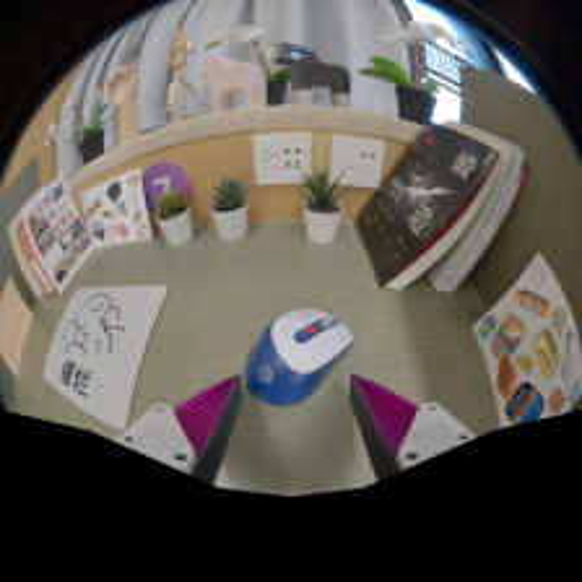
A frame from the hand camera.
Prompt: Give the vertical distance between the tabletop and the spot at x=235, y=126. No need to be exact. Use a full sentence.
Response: Relative to the tabletop, the height of the spot at x=235, y=126 is 0.18 m.

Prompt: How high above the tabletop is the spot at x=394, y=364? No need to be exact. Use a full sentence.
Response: The spot at x=394, y=364 is 0.00 m above the tabletop.

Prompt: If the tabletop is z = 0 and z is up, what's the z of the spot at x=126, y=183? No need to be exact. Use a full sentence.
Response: Measured up from the tabletop, the spot at x=126, y=183 is at 0.13 m.

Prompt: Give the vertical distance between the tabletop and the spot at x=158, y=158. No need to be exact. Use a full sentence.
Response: The spot at x=158, y=158 is 0.16 m above the tabletop.

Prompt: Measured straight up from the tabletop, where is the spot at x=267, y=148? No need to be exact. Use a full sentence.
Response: Relative to the tabletop, the height of the spot at x=267, y=148 is 0.14 m.

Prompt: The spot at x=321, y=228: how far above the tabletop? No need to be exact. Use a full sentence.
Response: The spot at x=321, y=228 is 0.03 m above the tabletop.

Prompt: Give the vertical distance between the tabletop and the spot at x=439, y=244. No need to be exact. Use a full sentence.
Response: Relative to the tabletop, the height of the spot at x=439, y=244 is 0.08 m.

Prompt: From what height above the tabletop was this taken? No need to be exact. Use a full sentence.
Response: The lens's height over the tabletop is 0.21 m.

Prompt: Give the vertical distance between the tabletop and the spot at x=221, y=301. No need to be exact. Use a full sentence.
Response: Measured up from the tabletop, the spot at x=221, y=301 is at 0.00 m.

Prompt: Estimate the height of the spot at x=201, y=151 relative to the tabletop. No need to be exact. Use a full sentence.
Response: Measured up from the tabletop, the spot at x=201, y=151 is at 0.15 m.

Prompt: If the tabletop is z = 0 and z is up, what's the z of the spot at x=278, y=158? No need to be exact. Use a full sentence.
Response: Measured up from the tabletop, the spot at x=278, y=158 is at 0.12 m.

